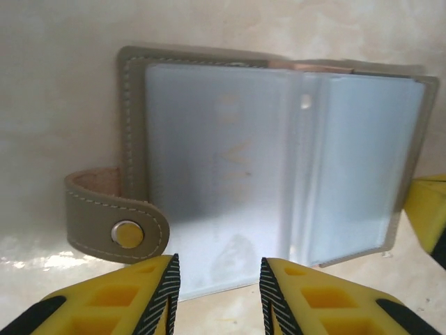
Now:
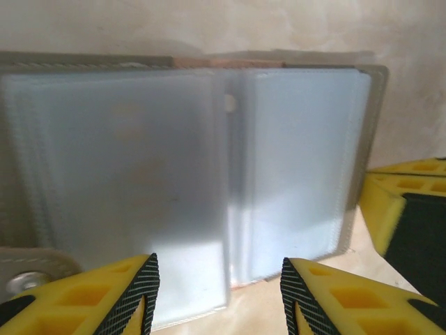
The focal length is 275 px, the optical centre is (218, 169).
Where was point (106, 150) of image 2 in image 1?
[209, 129]
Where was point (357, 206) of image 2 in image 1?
[403, 210]
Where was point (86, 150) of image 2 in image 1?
[195, 127]
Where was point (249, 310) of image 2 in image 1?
hidden
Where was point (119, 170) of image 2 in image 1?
[218, 147]
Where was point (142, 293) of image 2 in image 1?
on the gripper
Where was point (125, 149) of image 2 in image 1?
[224, 130]
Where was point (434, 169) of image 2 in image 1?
out of view
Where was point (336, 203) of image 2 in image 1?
[385, 203]
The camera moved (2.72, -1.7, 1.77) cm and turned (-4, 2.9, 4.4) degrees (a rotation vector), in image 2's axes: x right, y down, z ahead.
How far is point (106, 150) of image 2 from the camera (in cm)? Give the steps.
Same point in image 1: (209, 129)
Lens distortion: small
With the camera's turn undone = (209, 129) rotated by (4, -2.9, -4.4) degrees = (191, 110)
Shift in x = 191 - 106 = 85 px
Pixels from centre = 191 - 218 = -27 px
Depth = (focal length * move right - pixels from centre * move ahead) / shift = (275 * 2.72 - (-27) * 1.77) / 85 = (748 - (-47.79)) / 85 = 795.79 / 85 = 9.4 cm
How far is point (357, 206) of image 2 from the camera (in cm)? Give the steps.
Same point in image 1: (403, 210)
Lens distortion: small
With the camera's turn undone = (403, 210) rotated by (4, -2.9, -4.4) degrees = (384, 176)
Shift in y = 176 - 206 = -30 px
Pixels from centre = 176 - 169 = 7 px
Depth = (focal length * move down - pixels from centre * move ahead) / shift = (275 * (-1.7) - 7 * 1.77) / (-30) = (-467.5 - 12.39) / (-30) = -479.89 / (-30) = 16.0 cm
